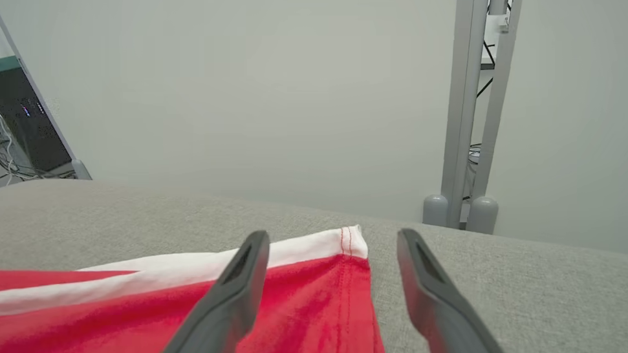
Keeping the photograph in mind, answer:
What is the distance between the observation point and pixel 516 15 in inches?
14.98

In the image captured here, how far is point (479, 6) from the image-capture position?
15.41 inches

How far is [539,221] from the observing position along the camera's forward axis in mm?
468

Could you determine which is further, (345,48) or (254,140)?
(254,140)

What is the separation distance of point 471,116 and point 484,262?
0.308 meters

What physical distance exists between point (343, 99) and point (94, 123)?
657 mm

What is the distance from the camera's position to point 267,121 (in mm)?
593

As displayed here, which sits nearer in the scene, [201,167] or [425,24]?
[425,24]

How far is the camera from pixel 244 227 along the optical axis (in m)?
0.270

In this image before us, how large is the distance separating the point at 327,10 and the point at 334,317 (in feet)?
1.411

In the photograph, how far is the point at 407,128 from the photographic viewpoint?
1.606ft

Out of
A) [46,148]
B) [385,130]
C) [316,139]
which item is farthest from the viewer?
[46,148]

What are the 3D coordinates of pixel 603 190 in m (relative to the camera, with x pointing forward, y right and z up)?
(0.409, 0.393, -0.017)

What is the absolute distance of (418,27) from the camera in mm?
425

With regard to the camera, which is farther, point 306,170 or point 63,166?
point 63,166

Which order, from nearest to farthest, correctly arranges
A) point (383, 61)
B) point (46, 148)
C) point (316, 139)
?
point (383, 61) < point (316, 139) < point (46, 148)

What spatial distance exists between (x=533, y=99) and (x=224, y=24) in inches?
18.46

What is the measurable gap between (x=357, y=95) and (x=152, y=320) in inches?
16.37

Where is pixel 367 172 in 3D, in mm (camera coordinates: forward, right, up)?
(554, 92, 5)

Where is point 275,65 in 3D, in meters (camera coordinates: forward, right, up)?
(0.537, -0.062, 0.176)

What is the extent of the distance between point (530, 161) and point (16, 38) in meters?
1.105

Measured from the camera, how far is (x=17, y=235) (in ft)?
0.995

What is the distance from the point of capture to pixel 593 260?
7.59 inches
